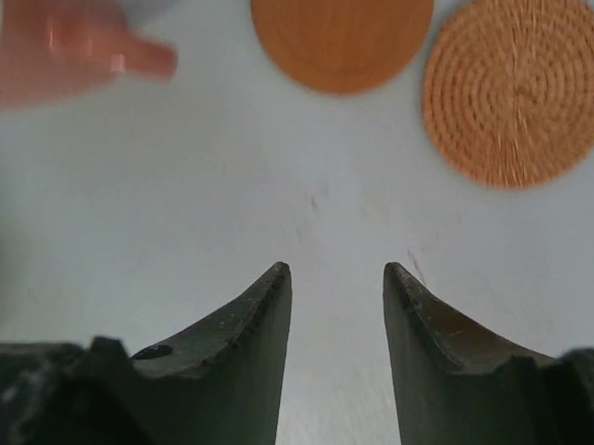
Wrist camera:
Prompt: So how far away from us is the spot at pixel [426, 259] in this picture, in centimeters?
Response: Approximately 24.5 centimeters

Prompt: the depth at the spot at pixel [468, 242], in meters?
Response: Approximately 0.239 meters

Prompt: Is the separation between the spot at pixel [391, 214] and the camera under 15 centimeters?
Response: No

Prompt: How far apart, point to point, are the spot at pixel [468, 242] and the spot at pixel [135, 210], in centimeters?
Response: Approximately 19.4 centimeters

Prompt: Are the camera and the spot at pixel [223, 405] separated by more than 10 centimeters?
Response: No

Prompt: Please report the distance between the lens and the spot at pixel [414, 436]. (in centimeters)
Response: Approximately 9.6 centimeters

